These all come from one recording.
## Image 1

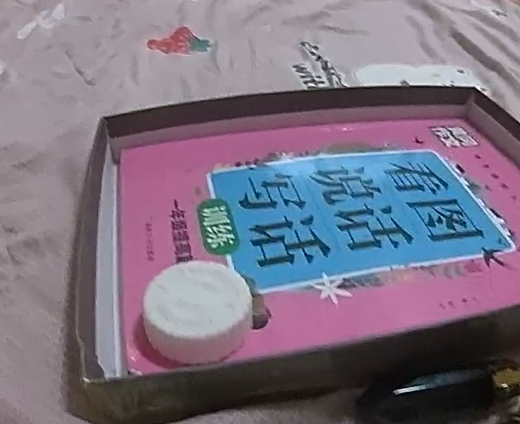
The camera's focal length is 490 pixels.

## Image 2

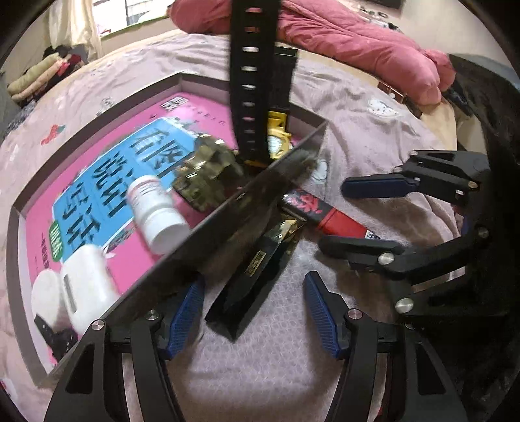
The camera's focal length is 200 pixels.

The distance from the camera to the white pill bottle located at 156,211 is 100 millimetres.
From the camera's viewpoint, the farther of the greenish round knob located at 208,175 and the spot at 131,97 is the spot at 131,97.
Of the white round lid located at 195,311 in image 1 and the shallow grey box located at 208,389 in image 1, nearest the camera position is the shallow grey box.
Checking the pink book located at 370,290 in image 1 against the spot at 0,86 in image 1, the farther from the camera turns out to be the spot at 0,86 in image 1.
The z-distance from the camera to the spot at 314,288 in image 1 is 243 millimetres.
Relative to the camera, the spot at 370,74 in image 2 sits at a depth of 374 millimetres.
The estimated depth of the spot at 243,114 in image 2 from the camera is 73 millimetres.
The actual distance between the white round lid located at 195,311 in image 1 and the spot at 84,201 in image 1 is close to 100 millimetres.
